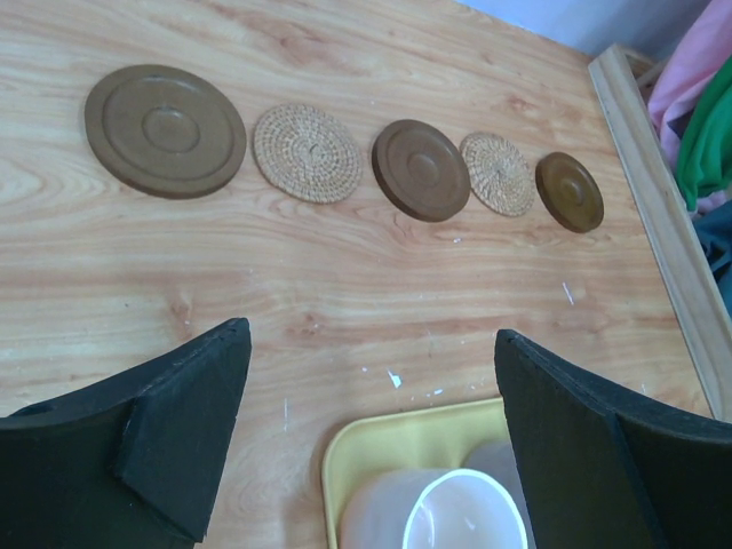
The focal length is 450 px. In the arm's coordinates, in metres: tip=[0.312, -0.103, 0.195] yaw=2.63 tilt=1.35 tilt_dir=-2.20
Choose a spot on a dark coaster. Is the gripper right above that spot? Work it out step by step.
Dark coaster: pixel (166, 132)
Going straight down, the gripper lands at: (247, 408)
Gap right in the image ≈ -0.090 m
Gap up in the image ≈ 0.188 m
Image right, in the arm's axes = (cos(yaw), sin(yaw)) = (cos(2.63), sin(2.63)) = (-0.872, 0.490)
Image up, in the arm's axes = (-sin(yaw), cos(yaw)) = (-0.490, -0.872)
Move = gap right * image right + gap up * image up = -0.090 * (-0.872, 0.490) + 0.188 * (-0.490, -0.872) = (-0.014, -0.208) m
Target = tip + move = (0.312, -0.103) + (-0.014, -0.208) = (0.298, -0.311) m
Distance to move = sqrt((-0.014)^2 + (-0.208)^2) = 0.208 m
Lined up (within 0.02 m)? 0.208 >= 0.02, so no
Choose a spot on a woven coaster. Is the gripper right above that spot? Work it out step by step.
Woven coaster: pixel (305, 151)
Going straight down, the gripper lands at: (247, 408)
Gap right in the image ≈ 0.018 m
Gap up in the image ≈ 0.215 m
Image right, in the arm's axes = (cos(yaw), sin(yaw)) = (cos(2.63), sin(2.63)) = (-0.872, 0.490)
Image up, in the arm's axes = (-sin(yaw), cos(yaw)) = (-0.490, -0.872)
Move = gap right * image right + gap up * image up = 0.018 * (-0.872, 0.490) + 0.215 * (-0.490, -0.872) = (-0.121, -0.179) m
Target = tip + move = (0.312, -0.103) + (-0.121, -0.179) = (0.191, -0.282) m
Distance to move = sqrt((-0.121)^2 + (-0.179)^2) = 0.216 m
Lined up (within 0.02 m)? 0.216 >= 0.02, so no
